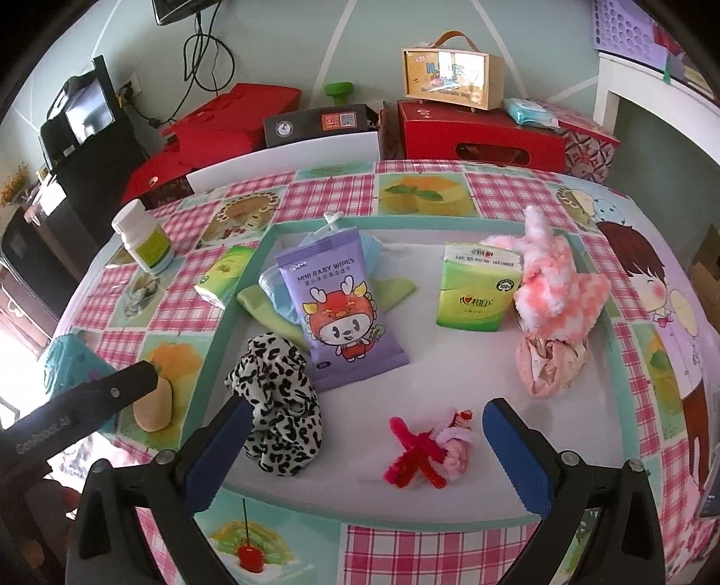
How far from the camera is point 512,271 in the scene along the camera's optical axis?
0.137 metres

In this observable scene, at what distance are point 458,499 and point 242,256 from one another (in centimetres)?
26.3

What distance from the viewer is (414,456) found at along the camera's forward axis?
131 mm

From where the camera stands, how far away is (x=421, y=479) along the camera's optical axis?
0.134 metres

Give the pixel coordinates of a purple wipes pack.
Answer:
[342,311]

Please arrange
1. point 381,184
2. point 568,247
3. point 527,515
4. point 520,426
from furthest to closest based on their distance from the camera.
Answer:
point 381,184, point 568,247, point 527,515, point 520,426

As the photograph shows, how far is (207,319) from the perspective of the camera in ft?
0.771

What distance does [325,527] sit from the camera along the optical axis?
0.128 meters

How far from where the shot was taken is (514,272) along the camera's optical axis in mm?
137

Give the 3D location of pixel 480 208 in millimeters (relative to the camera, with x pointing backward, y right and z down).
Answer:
(-279, 132, -125)

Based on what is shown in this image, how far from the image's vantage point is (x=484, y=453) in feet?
0.459

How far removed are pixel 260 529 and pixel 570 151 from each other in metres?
0.769

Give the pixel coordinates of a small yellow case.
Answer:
[450,77]

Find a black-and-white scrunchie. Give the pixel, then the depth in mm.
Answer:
(279, 405), 150 mm

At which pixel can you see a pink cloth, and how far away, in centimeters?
(549, 365), 13.8 centimeters

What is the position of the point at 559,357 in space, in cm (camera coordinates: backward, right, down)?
(-13.4, 11.6, 2.4)

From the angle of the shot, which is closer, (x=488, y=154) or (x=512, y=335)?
(x=512, y=335)

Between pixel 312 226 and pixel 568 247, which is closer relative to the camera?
pixel 568 247

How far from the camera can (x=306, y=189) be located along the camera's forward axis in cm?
34.2

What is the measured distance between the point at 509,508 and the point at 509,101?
2.193ft

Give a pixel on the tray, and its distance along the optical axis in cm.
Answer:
(239, 297), 20.3 cm

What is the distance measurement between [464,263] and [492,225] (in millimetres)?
113
